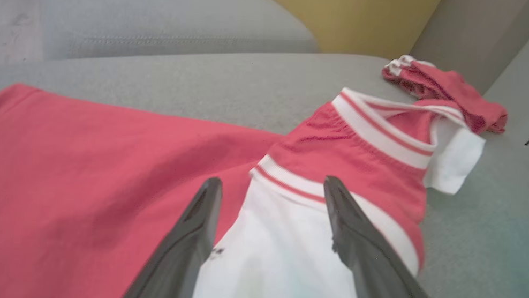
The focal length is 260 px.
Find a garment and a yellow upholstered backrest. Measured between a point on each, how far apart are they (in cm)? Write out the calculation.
Garment: at (429, 83), depth: about 35.8 cm
Yellow upholstered backrest: at (363, 1), depth: about 59.4 cm
Gap in the image plane: about 26.4 cm
Depth gap = 59.4 - 35.8 = 23.6 cm
Total distance = sqrt(gap in the image plane^2 + depth gap^2) = sqrt(26.4^2 + 23.6^2) = 35.4 cm
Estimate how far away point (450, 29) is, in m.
0.691
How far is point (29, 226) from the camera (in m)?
0.127
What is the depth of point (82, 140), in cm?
16.9
